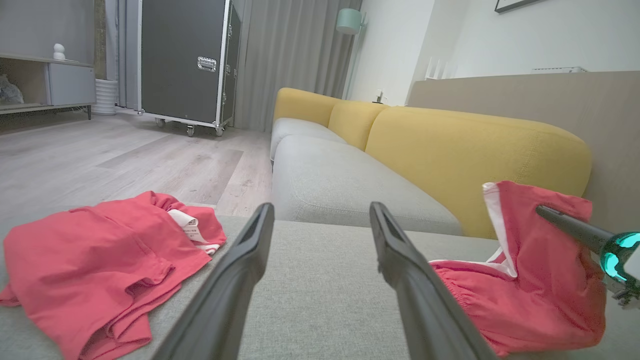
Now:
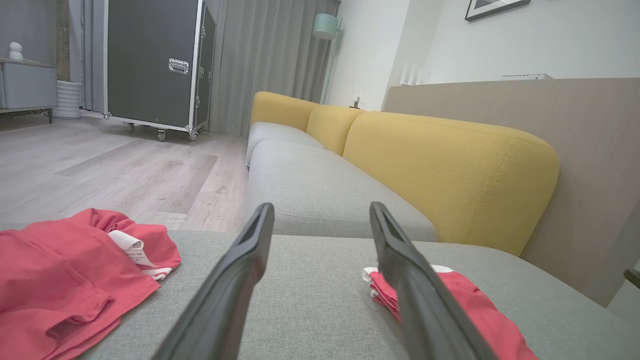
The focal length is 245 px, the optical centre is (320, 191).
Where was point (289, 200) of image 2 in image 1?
[315, 191]
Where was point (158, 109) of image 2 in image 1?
[188, 106]
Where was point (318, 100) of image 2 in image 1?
[340, 95]
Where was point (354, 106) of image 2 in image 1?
[377, 101]
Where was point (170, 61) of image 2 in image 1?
[199, 59]
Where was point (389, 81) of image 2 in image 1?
[413, 76]
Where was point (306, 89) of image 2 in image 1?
[329, 84]
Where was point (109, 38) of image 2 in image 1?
[143, 38]
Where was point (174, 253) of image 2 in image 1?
[220, 232]
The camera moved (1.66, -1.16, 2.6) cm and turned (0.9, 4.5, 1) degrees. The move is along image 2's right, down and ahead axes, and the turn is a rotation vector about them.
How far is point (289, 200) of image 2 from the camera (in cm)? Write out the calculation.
Match in image 1: (315, 191)
Lens distortion: small
Without the rotation = (315, 191) rotated by (-0.9, -4.5, -1) degrees = (296, 195)
Disparity in x = 296 - 289 = 7 px, too small to triangulate
Depth by eye ≈ 66.4 cm
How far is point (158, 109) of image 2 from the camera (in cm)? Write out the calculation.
Match in image 1: (188, 106)
Lens distortion: small
Without the rotation = (188, 106) rotated by (-0.9, -4.5, -1) degrees = (161, 109)
Disparity in x = 161 - 158 = 3 px, too small to triangulate
Depth by eye ≈ 214.0 cm
